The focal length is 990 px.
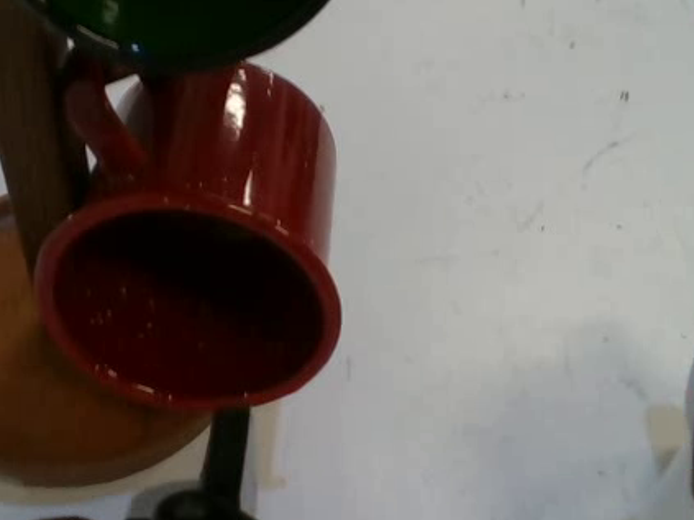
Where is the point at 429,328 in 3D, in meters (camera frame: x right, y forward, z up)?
(0.035, 0.425, -0.029)

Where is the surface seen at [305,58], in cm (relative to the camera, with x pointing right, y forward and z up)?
(-2.3, 54.6, 11.1)

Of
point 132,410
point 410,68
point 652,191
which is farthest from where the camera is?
point 410,68

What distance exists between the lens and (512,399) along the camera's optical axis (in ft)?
1.324

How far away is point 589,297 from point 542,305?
22 millimetres

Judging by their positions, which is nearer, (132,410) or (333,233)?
(132,410)

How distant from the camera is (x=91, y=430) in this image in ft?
1.204

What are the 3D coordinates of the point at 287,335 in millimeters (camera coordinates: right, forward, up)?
(-21, 354, -27)

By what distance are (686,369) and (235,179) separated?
0.726 feet

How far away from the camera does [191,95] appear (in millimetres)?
329

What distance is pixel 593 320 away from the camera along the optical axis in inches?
17.08

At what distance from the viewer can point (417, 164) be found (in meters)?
0.494

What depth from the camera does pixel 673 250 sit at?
0.465 metres

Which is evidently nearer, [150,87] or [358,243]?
[150,87]

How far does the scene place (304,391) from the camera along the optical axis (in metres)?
0.399

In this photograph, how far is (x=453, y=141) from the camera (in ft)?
1.661

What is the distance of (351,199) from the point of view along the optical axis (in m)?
0.475

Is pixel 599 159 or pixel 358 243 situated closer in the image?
pixel 358 243

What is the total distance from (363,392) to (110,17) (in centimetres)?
20.2

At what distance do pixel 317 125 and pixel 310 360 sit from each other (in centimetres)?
8.5

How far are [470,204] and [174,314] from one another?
0.166m

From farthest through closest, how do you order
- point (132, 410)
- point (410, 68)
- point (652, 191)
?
point (410, 68) > point (652, 191) > point (132, 410)

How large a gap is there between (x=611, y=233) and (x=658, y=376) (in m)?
0.081
